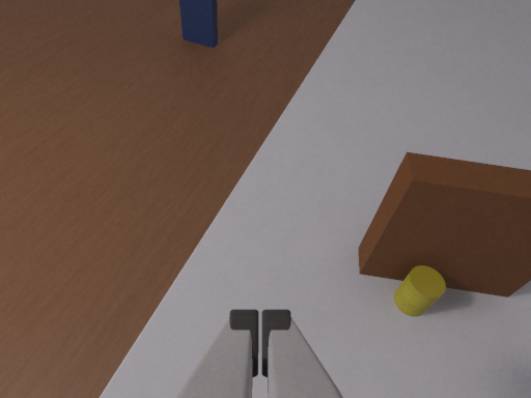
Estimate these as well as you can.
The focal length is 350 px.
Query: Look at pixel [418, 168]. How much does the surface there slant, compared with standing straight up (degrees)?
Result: 90°.
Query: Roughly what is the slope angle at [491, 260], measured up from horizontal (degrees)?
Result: 90°.
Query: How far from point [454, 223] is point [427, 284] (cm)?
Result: 6 centimeters.
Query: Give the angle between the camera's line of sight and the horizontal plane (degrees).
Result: 49°.
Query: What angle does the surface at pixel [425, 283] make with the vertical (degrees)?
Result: 90°.
